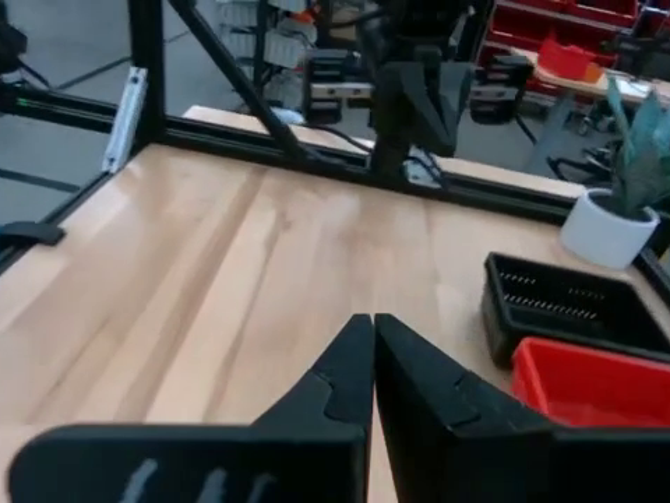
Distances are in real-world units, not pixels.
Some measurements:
<question>From the spot at (103, 254), how far is the spot at (360, 208)? Round it. Tell me briefly.</question>
<answer>Approximately 32 cm.</answer>
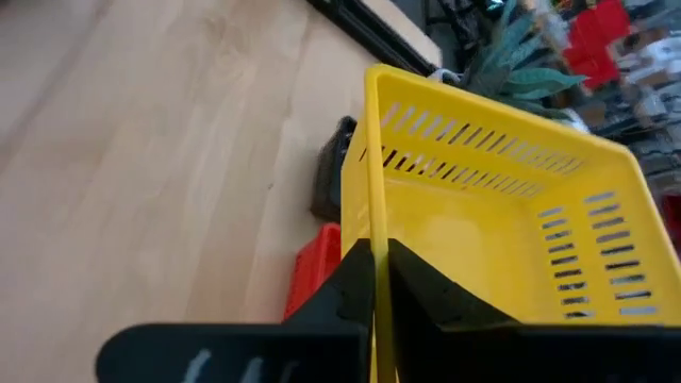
<question>From the spot at (654, 76), how far is the spot at (106, 286)? Round it. Tell me briefly.</question>
<answer>Approximately 375 cm.</answer>
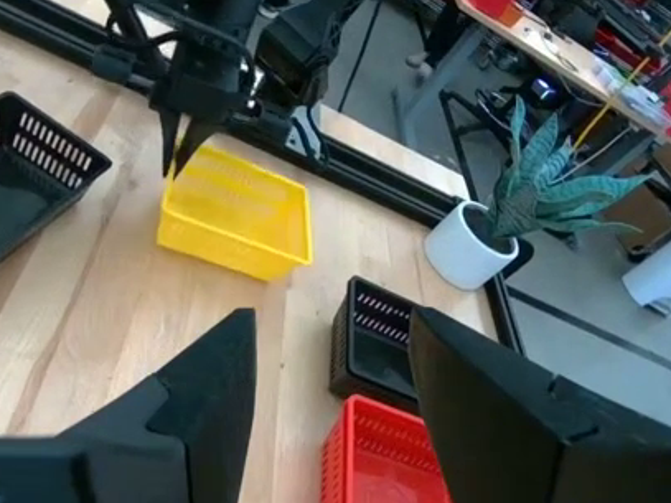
<question>From the spot at (30, 226), how far is the spot at (335, 162)? Round it. Tell me briefly.</question>
<answer>Approximately 42 cm.</answer>
